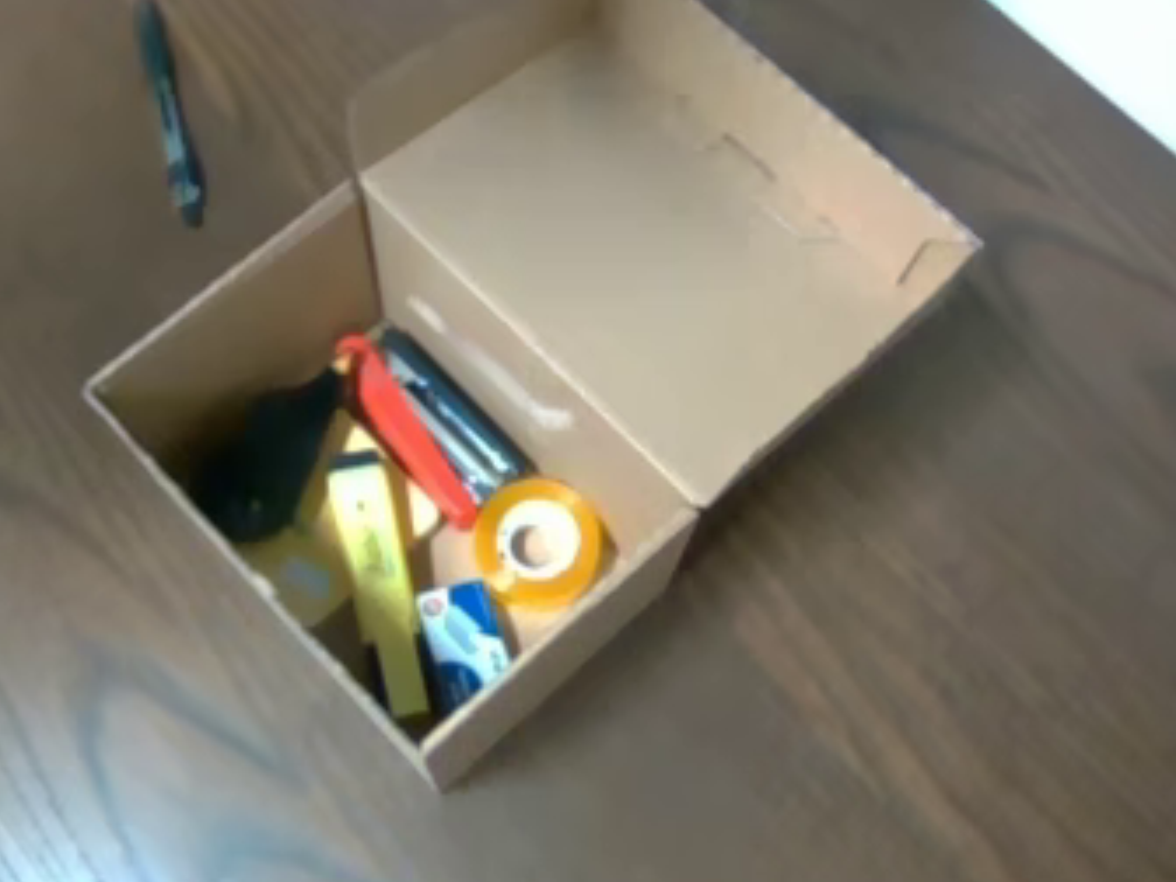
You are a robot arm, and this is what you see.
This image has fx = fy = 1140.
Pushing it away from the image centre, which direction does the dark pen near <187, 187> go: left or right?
left
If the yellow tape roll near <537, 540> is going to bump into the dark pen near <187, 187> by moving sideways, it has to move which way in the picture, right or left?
left
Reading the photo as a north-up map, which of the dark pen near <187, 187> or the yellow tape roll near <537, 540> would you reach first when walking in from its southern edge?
the yellow tape roll
